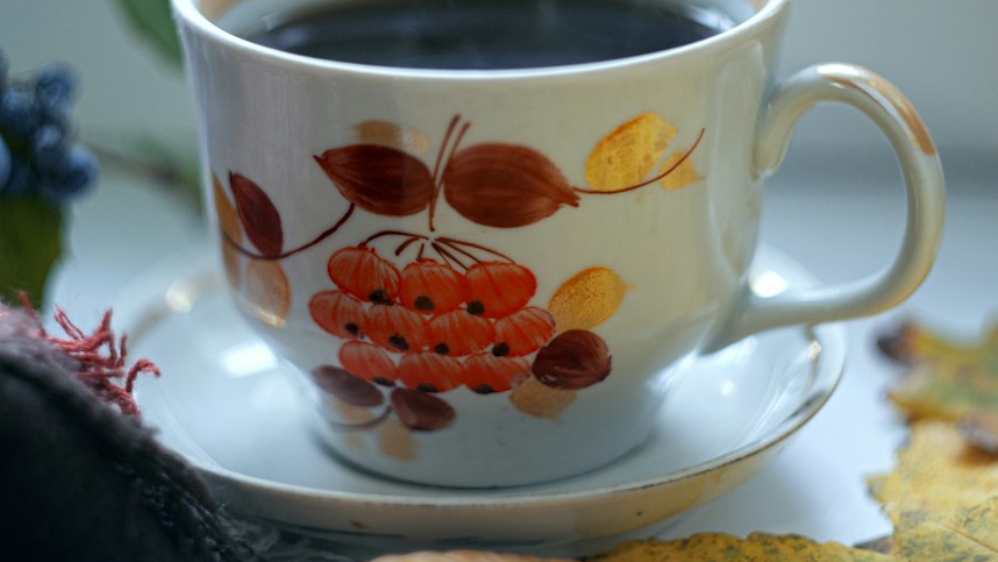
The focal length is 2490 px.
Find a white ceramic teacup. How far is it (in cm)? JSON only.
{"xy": [512, 178], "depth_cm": 34.7}
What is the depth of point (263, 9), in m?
0.403
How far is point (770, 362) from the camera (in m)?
0.406
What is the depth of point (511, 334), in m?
0.357
